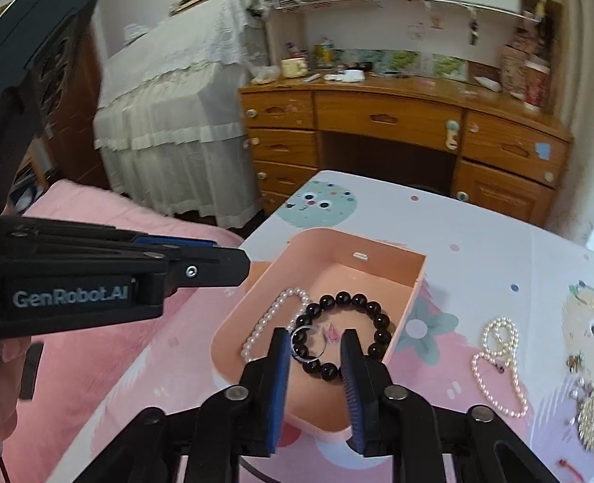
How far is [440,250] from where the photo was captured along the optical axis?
0.32 meters

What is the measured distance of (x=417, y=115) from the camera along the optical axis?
75.7cm

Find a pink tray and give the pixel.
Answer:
(409, 293)

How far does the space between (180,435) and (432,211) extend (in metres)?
0.40

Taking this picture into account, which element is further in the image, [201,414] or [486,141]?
[486,141]

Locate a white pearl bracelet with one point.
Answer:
(271,315)

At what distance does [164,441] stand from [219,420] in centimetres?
1.8

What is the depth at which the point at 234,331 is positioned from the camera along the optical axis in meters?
0.24

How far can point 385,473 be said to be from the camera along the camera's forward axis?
0.15 metres

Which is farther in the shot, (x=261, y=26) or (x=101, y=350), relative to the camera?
(x=261, y=26)

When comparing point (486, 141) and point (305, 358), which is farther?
point (486, 141)

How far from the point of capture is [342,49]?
3.959ft

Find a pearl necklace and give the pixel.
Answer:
(501, 368)

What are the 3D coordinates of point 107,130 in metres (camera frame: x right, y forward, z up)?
(-1.305, 1.566, 0.793)

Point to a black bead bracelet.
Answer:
(376,317)

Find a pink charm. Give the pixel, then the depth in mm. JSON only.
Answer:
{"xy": [332, 334], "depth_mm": 252}

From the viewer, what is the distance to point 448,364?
209 millimetres

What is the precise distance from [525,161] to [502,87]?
477 millimetres

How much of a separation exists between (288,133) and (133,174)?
1161 mm

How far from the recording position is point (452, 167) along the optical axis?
2.684 ft

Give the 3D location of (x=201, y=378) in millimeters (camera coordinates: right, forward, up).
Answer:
(-91, 235, -124)

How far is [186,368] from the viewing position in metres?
0.24
